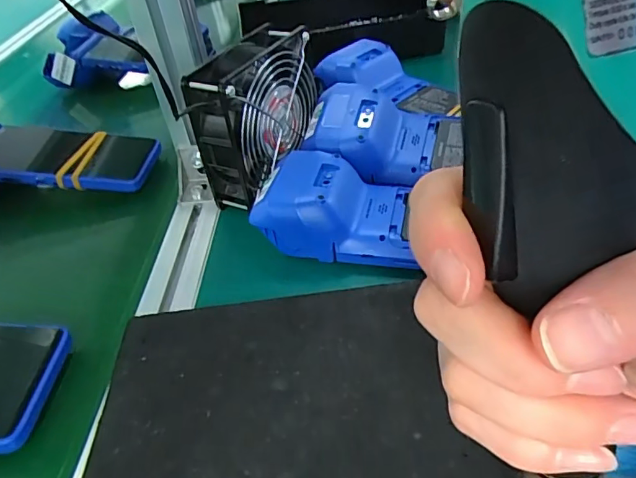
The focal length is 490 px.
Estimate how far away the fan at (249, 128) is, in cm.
40.7
